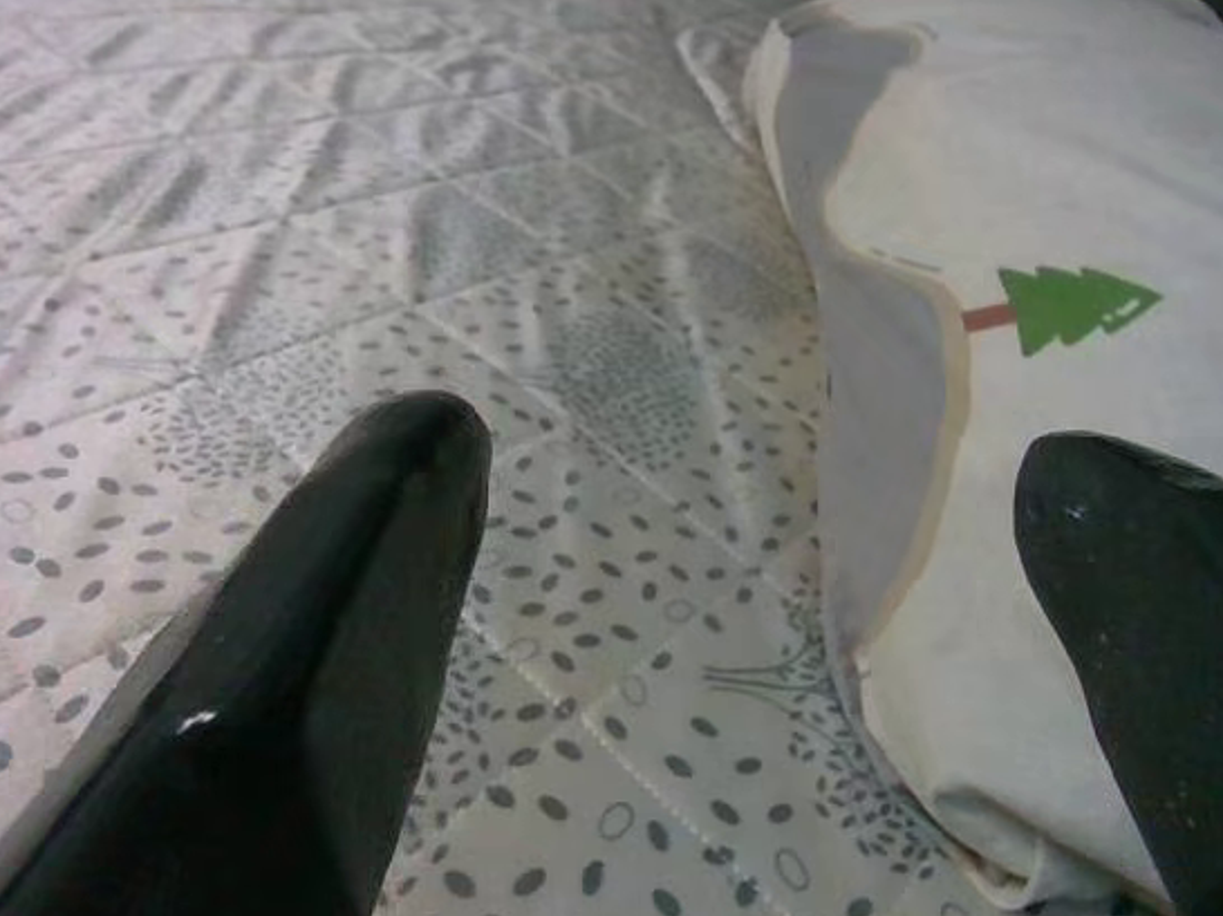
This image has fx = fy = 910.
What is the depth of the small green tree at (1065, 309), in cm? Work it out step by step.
Actual size ≈ 5.8 cm
Edge pixels: (966, 315), (1151, 304)
Size in pixels = √((1151 - 966)² + (315 - 304)²) = 185 px
Distance = focal length × actual size / size in pixels = 910 × 5.8 / 185 = 28.5 cm
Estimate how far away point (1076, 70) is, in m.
0.38
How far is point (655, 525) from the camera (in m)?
0.35
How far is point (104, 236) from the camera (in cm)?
42.4
